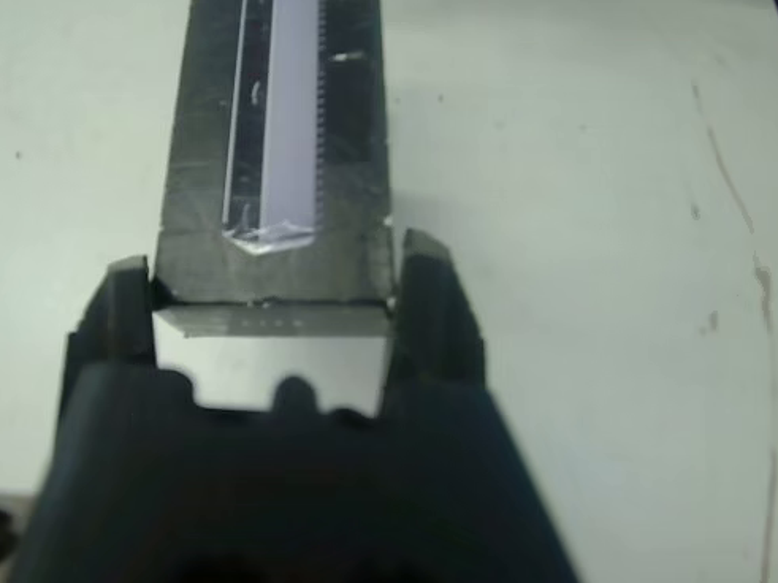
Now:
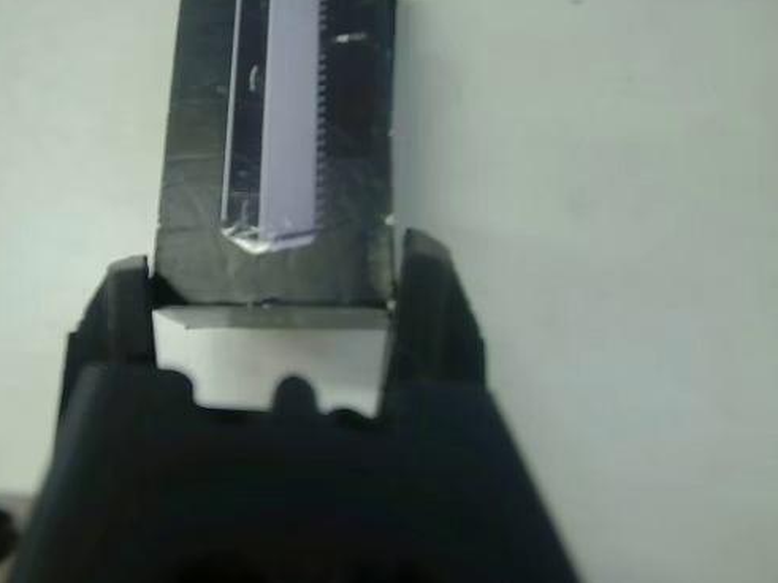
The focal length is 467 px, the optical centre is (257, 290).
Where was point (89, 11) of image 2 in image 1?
[133, 80]
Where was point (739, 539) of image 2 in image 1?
[582, 508]
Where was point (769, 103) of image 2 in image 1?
[625, 205]
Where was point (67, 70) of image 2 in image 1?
[111, 121]
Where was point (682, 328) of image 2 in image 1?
[547, 354]
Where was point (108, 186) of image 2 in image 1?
[135, 212]
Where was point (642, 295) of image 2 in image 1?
[521, 329]
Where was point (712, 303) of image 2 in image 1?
[569, 339]
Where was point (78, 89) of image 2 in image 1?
[118, 137]
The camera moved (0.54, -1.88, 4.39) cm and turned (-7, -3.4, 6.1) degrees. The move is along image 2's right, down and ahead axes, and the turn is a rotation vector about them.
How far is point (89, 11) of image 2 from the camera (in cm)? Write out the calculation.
Match in image 1: (133, 80)
Lens distortion: small
Without the rotation = (133, 80) rotated by (7, 3.4, -6.1) degrees = (130, 25)
Disparity in x = 130 − 89 = 41 px
Pixels from centre = 130 − 257 = -127 px
Depth = (focal length × move right − pixels from centre × move ahead) / disparity = (467 × 0.54 − (-127) × 4.39) / 41 = (252.18 − (-557.53)) / 41 = 809.71 / 41 = 19.7 cm
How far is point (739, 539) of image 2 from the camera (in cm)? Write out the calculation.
Match in image 1: (582, 508)
Lens distortion: too large to triangulate
Depth by eye ≈ 10.5 cm
